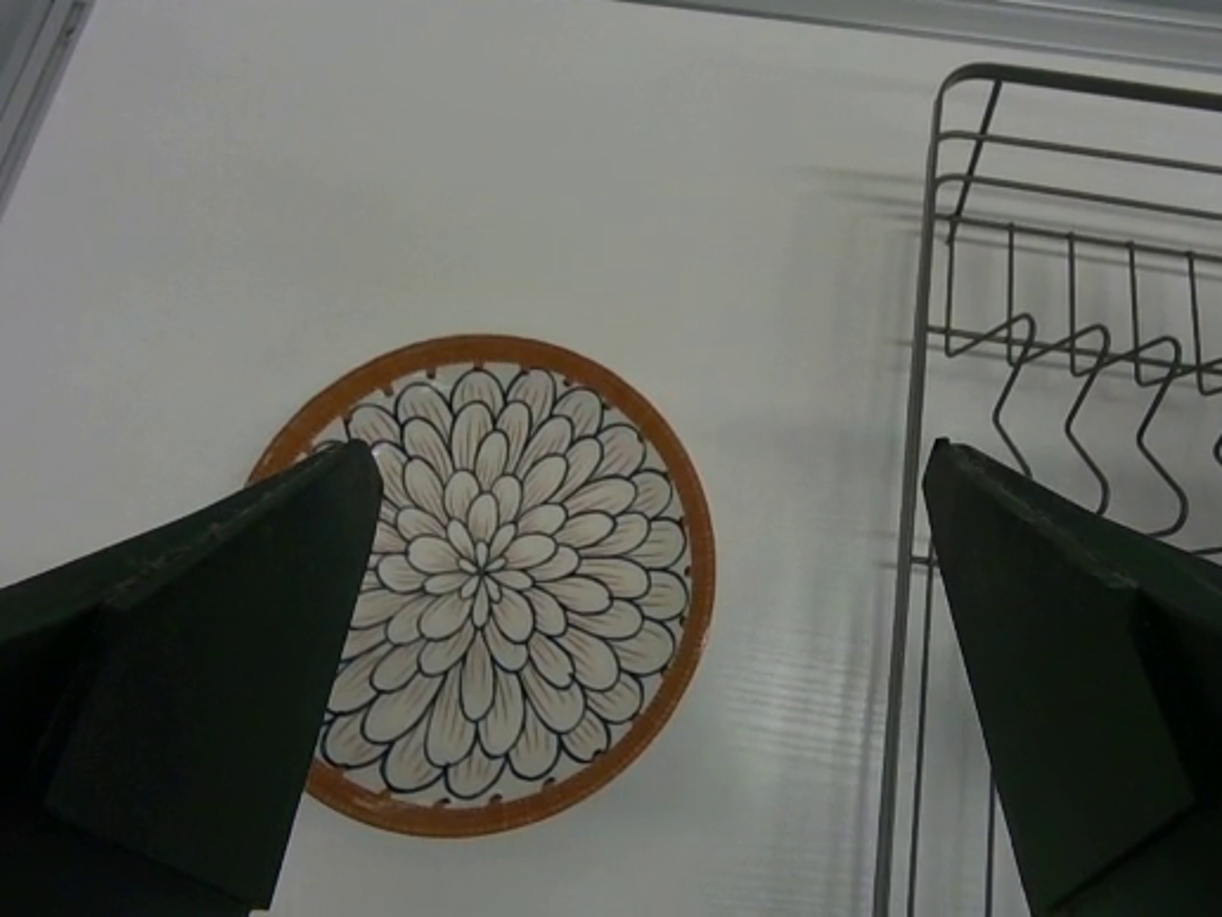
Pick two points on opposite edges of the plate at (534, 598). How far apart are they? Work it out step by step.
Physical span ≈ 20.4 cm
Edges: (451, 337), (538, 817)
Span in the image = √((538 − 451)² + (817 − 337)²) = 488 px
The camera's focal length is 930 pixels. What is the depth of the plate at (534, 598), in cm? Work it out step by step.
Depth = focal length × physical span ÷ span in the image = 930 × 20.4 ÷ 488 = 38.9 cm
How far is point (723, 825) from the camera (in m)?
0.38
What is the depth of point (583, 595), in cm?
40.6
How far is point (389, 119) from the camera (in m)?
0.50
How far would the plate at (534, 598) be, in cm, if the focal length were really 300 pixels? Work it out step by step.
Depth = focal length × physical span ÷ span in the image = 300 × 20.4 ÷ 488 = 12.5 cm
